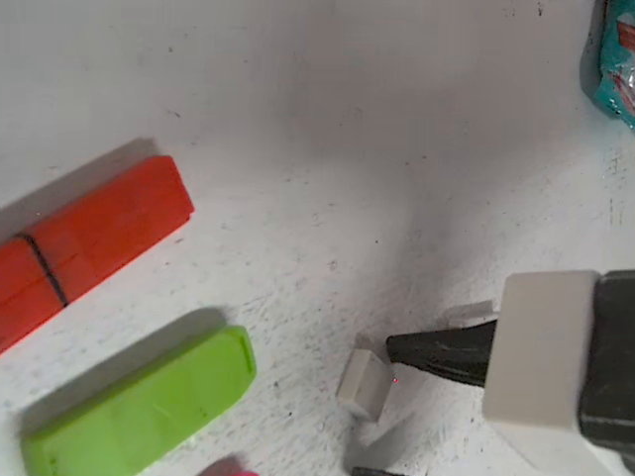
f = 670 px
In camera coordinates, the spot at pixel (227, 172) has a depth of 0.19 m.
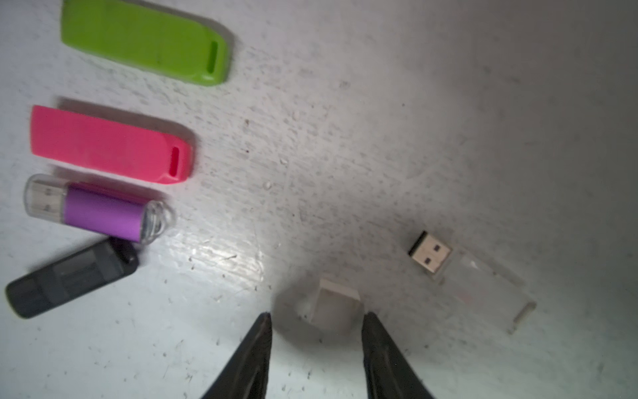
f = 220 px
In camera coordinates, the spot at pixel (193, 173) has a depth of 0.09 m.
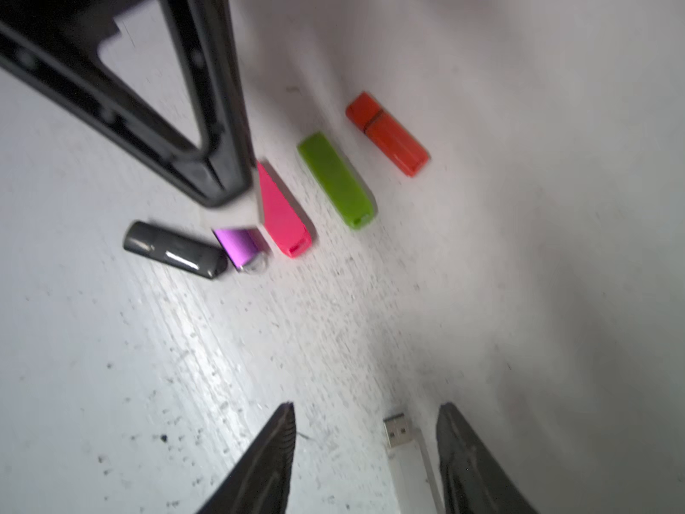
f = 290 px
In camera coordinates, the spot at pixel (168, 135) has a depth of 0.08 m.
